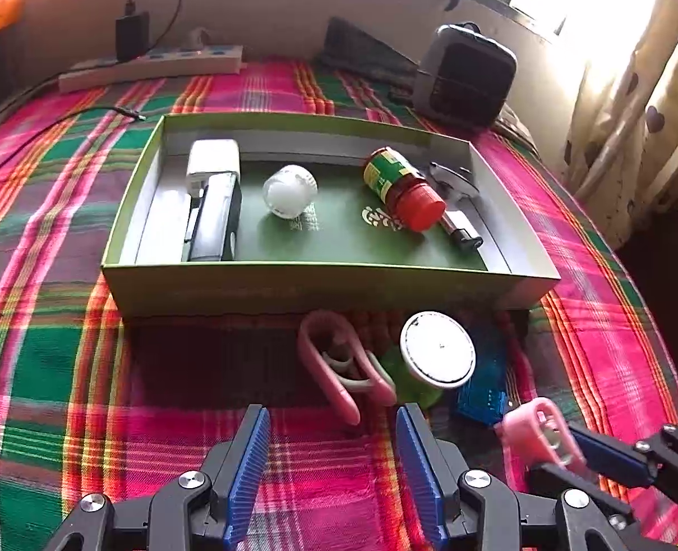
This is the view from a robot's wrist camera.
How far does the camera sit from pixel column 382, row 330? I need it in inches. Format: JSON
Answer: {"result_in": 6.6}
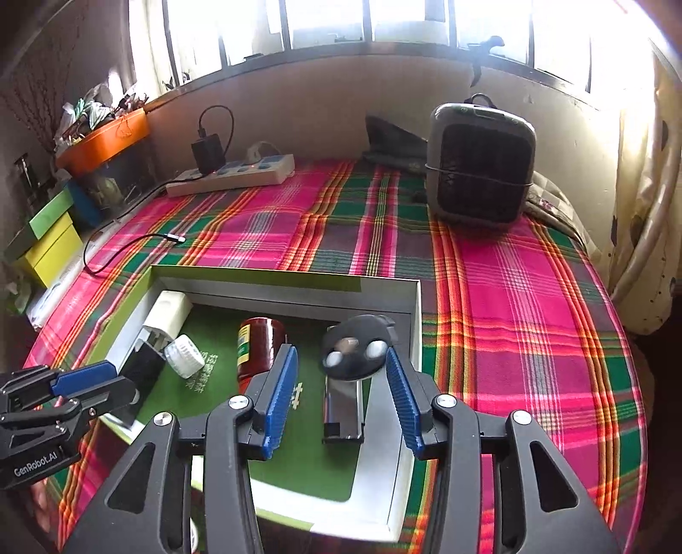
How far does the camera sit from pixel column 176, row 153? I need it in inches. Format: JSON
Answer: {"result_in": 18.5}
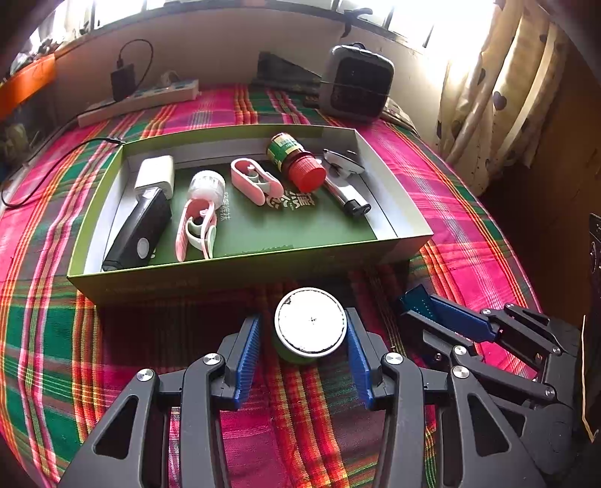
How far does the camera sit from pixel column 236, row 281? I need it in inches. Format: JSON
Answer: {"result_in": 5.0}
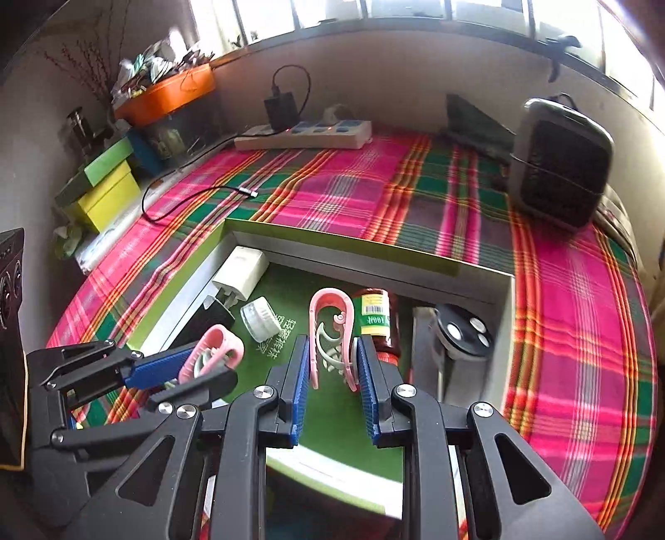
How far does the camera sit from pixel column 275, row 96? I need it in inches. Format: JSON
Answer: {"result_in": 14.0}
